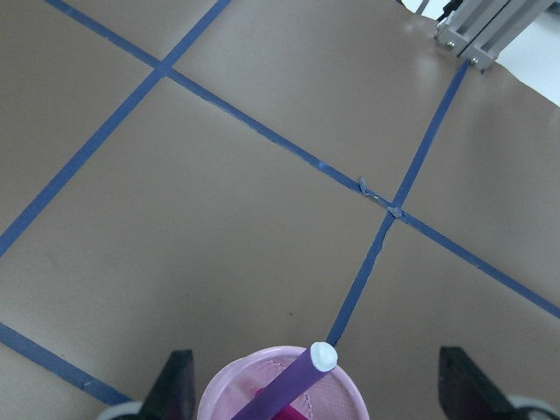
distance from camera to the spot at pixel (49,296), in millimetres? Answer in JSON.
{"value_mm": 284}
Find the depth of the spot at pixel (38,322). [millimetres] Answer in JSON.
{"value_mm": 277}
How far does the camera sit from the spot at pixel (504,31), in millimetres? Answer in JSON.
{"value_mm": 406}
